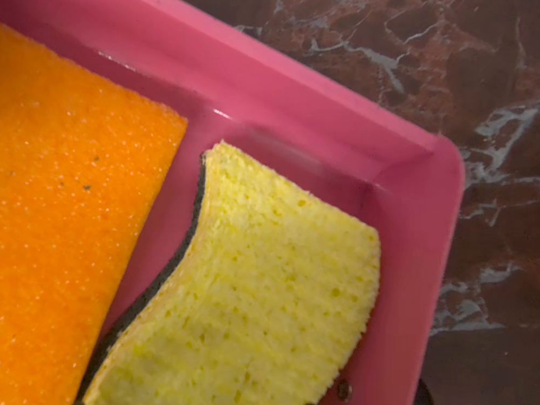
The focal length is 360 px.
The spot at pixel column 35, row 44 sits 4.0 inches from the camera.
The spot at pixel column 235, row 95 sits 5.2 inches from the camera.
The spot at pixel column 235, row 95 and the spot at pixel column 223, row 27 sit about 1.0 inches from each other.
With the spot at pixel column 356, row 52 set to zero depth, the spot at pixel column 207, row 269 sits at -3.7 inches.
